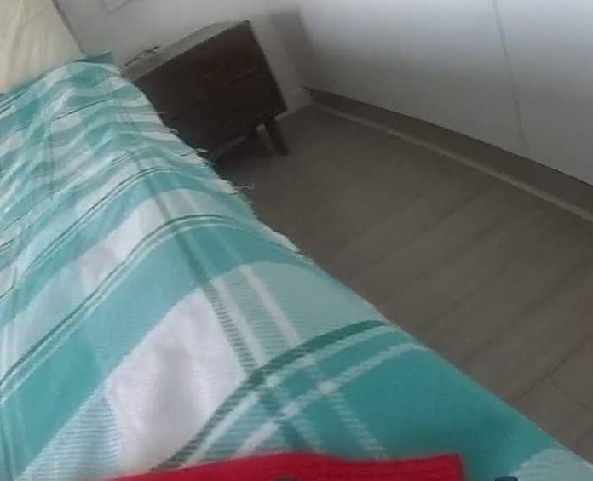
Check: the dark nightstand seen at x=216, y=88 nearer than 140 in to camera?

Yes

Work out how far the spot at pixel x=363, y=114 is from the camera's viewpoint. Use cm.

159.3 cm

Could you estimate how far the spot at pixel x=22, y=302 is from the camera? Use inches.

16.7 in

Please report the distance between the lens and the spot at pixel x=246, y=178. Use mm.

1632 mm

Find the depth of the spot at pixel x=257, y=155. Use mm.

1727 mm

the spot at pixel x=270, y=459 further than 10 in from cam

No

